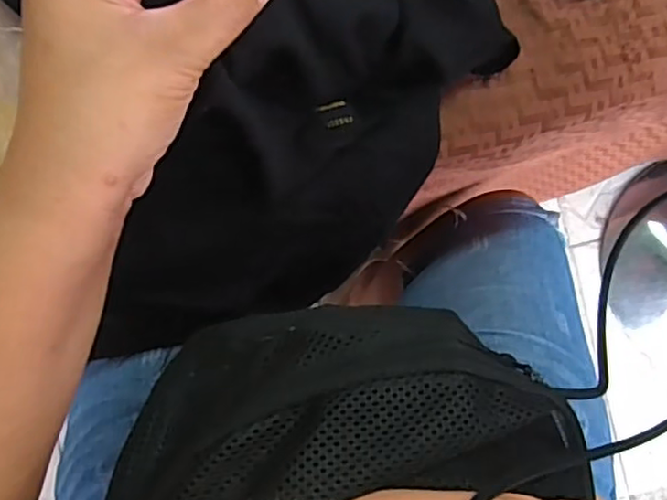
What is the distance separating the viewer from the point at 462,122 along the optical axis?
0.37 metres

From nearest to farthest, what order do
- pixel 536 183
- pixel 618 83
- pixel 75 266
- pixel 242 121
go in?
pixel 75 266
pixel 242 121
pixel 618 83
pixel 536 183

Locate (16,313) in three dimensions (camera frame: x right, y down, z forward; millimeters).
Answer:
(-103, 21, 221)

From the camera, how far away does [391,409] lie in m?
0.28

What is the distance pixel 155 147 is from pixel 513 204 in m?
0.44

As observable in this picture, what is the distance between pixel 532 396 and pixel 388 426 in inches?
2.85

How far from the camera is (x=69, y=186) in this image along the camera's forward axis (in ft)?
0.70

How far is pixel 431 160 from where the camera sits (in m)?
0.38

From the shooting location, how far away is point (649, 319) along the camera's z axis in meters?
1.07

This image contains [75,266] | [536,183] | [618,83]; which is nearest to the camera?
[75,266]

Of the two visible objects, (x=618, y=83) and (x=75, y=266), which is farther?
(x=618, y=83)

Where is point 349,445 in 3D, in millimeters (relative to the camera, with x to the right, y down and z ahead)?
(8, 84, 278)

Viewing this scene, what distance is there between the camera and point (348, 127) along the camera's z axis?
347mm

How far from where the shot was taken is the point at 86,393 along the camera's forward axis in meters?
0.53

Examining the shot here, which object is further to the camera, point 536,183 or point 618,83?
point 536,183

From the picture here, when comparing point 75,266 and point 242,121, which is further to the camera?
point 242,121

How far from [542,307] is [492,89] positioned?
0.752 feet

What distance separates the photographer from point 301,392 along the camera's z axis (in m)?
0.29

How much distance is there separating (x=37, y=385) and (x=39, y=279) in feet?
0.15

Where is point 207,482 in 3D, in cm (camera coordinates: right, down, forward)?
(-5.3, 9.9, 28.2)

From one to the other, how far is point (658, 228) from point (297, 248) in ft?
2.80

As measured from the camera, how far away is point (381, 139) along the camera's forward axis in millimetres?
359

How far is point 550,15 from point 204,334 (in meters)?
0.27
